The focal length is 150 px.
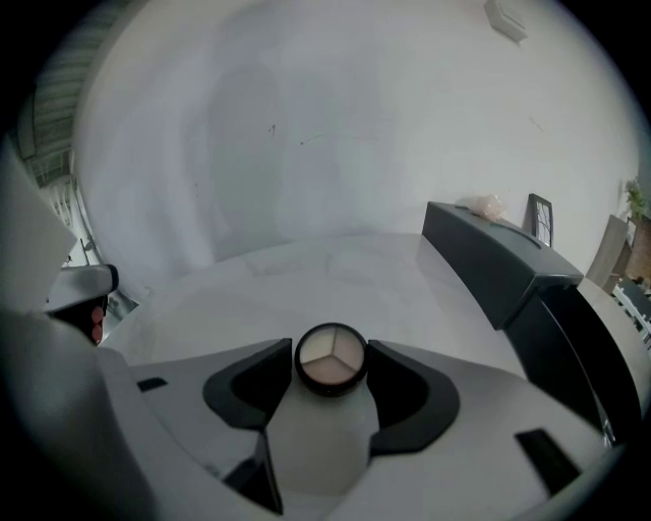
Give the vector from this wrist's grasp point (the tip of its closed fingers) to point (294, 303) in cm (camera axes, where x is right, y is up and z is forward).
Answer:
(-2.7, 0.9, 5.0)

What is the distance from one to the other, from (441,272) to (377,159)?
8.40 inches

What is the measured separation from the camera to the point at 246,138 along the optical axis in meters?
0.237

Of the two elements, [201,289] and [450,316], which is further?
[201,289]

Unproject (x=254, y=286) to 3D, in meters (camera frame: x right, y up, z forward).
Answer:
(-0.092, -0.031, 0.184)

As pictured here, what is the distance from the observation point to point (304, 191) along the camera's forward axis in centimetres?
28.3

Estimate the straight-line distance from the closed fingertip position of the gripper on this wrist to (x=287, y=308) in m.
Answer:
0.056

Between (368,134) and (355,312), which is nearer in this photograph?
(355,312)

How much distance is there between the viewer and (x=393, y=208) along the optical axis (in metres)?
0.275

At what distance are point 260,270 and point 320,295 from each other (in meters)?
0.106

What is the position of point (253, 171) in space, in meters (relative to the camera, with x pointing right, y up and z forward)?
(-0.151, 0.187, 0.272)

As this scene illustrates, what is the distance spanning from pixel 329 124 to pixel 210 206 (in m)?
0.333

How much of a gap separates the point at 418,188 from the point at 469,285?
0.639ft

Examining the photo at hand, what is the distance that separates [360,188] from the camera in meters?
0.266

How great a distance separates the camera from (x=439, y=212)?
0.216 meters

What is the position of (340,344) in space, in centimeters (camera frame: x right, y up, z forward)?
(1.0, -6.0, 10.5)

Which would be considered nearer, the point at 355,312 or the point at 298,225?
the point at 355,312

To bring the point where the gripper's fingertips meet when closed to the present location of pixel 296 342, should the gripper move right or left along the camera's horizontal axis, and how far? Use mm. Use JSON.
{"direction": "left", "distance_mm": 20}

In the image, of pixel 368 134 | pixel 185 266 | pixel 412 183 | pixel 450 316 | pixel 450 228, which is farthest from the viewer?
pixel 185 266

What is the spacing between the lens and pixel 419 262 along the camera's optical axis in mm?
204

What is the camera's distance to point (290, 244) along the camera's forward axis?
11.13 inches

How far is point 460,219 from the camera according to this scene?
165 mm

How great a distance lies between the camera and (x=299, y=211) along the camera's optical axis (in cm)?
30.5

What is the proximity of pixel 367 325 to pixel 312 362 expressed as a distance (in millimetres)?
60

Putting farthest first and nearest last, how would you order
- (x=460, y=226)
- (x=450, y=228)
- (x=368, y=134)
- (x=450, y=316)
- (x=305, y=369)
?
(x=368, y=134) > (x=450, y=228) > (x=460, y=226) > (x=450, y=316) > (x=305, y=369)

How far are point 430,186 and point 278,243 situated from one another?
0.342 metres

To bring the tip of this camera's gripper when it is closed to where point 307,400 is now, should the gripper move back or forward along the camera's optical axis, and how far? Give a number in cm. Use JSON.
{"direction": "back", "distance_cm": 2.6}
